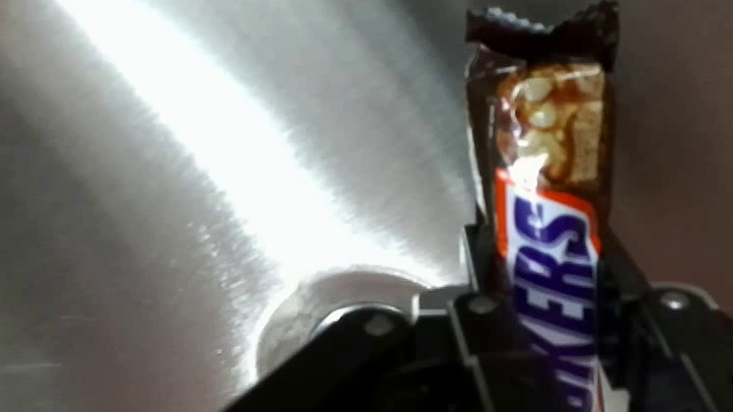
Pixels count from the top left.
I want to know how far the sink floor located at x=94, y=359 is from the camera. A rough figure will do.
227 mm
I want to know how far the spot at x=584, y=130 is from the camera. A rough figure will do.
135 mm
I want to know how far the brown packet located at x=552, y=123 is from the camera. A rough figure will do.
136 mm
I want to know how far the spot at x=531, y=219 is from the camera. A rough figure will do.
142 mm
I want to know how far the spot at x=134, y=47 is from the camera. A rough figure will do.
189 mm
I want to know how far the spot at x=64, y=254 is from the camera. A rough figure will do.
215 mm
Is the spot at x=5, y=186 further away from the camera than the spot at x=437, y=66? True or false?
true
